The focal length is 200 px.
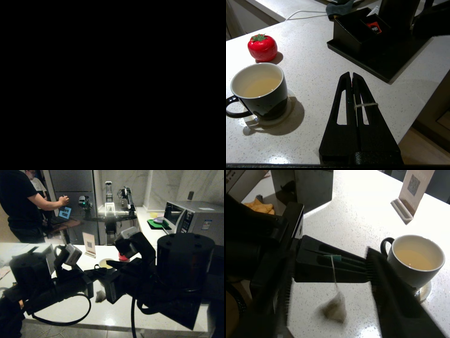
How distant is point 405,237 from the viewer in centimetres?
39.9

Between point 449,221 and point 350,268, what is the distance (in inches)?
21.01

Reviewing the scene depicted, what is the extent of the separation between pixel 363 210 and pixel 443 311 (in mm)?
347

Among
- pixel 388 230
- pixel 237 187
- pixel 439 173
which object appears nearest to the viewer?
pixel 237 187

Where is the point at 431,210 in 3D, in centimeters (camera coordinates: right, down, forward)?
(27.9, -13.0, 62.1)

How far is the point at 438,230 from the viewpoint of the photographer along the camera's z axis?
0.560 m

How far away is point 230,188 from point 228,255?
55mm

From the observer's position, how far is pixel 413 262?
400mm

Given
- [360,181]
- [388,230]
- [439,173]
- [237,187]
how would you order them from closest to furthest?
[237,187] → [388,230] → [360,181] → [439,173]

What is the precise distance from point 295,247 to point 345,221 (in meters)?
0.409

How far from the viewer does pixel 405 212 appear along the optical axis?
607 mm

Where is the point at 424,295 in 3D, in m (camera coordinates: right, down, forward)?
(0.174, 0.084, 0.410)

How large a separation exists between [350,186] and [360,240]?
272 mm

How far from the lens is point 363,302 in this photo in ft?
1.287

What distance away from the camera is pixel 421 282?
0.363 meters

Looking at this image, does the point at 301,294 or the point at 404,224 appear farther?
the point at 404,224

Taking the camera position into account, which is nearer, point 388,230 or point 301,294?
point 301,294

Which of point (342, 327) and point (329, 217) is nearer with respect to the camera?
point (342, 327)

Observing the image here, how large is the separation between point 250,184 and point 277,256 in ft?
0.195

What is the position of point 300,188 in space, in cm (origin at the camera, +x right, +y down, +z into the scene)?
(-10.3, -17.8, 52.5)

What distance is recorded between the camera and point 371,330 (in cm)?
35.5

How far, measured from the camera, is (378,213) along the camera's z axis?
600mm

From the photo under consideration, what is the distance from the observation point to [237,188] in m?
0.141
